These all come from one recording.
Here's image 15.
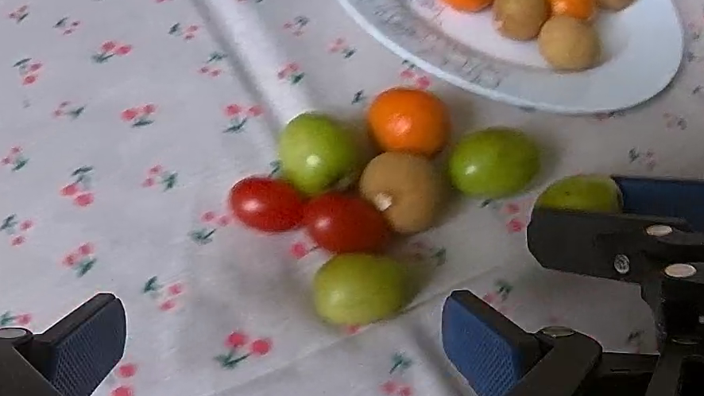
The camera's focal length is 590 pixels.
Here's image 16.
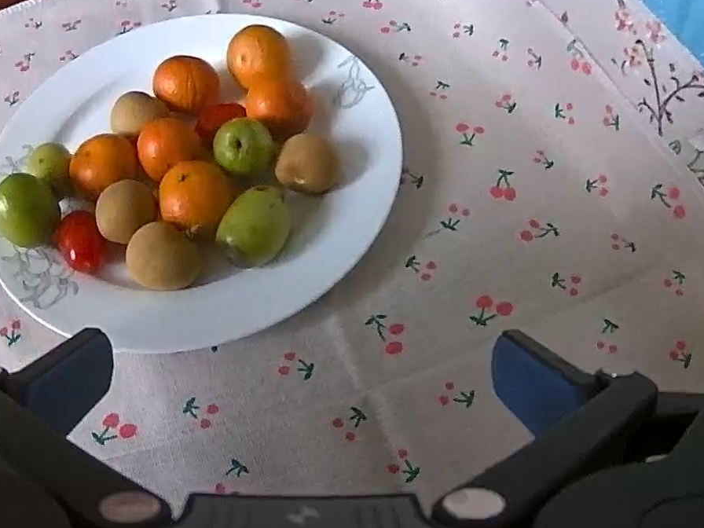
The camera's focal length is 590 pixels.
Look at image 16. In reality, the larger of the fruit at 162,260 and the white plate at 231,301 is the white plate.
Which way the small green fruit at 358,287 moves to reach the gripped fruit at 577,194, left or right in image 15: right.
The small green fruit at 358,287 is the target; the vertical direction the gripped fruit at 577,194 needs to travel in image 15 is down.
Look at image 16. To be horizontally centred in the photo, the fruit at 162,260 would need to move right.
